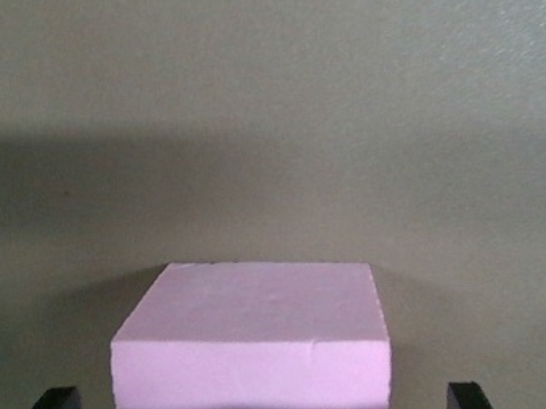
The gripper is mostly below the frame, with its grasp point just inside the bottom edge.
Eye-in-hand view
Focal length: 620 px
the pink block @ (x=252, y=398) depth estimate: 13 cm
